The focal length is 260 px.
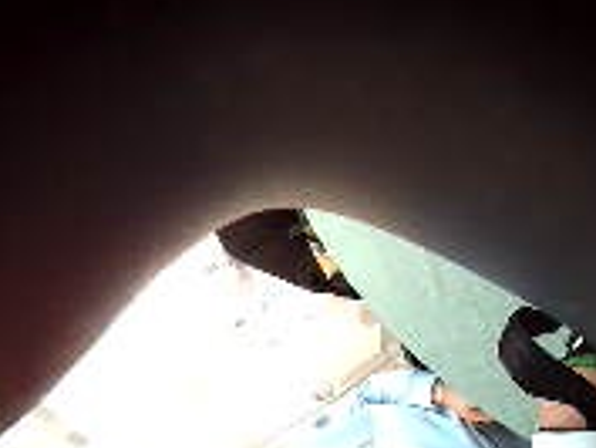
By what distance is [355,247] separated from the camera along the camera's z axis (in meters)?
0.381

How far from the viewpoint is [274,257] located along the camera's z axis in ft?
2.480

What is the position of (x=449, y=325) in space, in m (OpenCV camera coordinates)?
(0.176, 0.110, 0.256)

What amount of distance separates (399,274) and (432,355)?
0.412ft

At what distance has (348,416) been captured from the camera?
0.492 meters

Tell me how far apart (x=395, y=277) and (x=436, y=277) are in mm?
66

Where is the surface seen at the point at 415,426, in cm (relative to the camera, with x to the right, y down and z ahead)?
(22.6, 37.4, 36.7)

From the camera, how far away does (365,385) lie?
56.0 centimetres

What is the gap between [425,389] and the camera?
39.7cm

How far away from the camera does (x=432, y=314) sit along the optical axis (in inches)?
10.89

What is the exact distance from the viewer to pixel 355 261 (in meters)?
0.391

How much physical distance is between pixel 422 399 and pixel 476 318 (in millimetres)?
297

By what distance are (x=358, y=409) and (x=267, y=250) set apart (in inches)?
19.50

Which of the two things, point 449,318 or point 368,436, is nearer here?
point 449,318

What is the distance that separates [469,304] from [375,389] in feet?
1.399

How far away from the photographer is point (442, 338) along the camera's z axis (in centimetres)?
27.1

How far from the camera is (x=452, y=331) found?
25.4 centimetres

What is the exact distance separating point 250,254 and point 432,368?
581 mm

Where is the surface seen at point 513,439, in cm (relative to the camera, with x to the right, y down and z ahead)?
(38.2, 35.6, 25.9)

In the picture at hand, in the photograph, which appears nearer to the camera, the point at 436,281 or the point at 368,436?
the point at 436,281
